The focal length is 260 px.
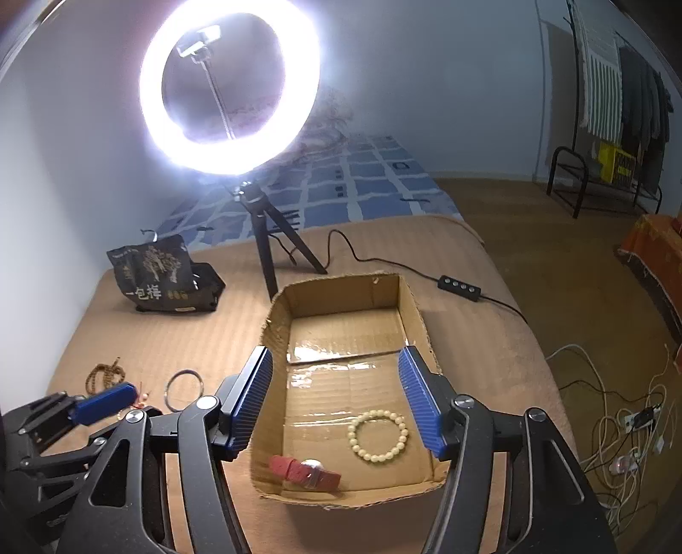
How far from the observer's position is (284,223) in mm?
387

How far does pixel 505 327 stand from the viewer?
31.5cm

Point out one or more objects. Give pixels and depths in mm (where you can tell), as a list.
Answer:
- cream bead bracelet (378, 435)
- red watch (305, 471): 174 mm
- cardboard box (412, 310): 301 mm

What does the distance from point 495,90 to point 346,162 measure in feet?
3.98

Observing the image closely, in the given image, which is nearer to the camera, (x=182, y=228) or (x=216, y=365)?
(x=216, y=365)

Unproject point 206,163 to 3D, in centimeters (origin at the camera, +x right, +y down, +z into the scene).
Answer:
(-17.4, -16.3, 29.8)

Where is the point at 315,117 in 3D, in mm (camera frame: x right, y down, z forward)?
(-77, -651, 883)

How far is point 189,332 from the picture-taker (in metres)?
0.40

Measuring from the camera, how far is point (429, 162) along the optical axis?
1480 mm

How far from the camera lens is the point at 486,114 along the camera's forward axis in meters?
1.21

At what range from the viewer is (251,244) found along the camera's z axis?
0.57m

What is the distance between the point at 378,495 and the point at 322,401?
0.13 m

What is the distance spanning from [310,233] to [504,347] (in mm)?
438

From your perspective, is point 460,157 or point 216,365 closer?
point 216,365

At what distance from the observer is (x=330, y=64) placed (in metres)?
1.08

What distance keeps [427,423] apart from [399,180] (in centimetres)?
80.8

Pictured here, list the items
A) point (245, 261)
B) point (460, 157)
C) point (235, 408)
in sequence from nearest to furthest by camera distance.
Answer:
point (235, 408) → point (245, 261) → point (460, 157)

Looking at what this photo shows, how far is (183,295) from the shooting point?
1.299 feet
